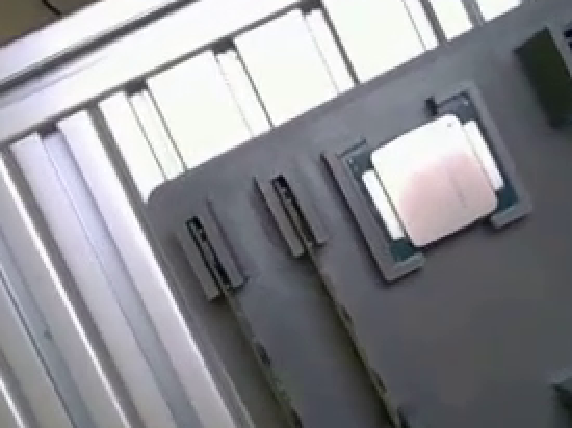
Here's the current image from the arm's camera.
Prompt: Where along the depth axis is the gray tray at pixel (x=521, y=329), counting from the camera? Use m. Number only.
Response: 0.330

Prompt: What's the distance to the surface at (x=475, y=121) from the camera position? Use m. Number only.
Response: 0.323

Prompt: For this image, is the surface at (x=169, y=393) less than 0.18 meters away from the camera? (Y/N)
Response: N

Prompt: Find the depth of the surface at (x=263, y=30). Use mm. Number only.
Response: 341

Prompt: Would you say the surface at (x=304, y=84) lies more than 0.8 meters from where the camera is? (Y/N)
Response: N

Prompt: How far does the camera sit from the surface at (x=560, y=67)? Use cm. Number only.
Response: 30.2

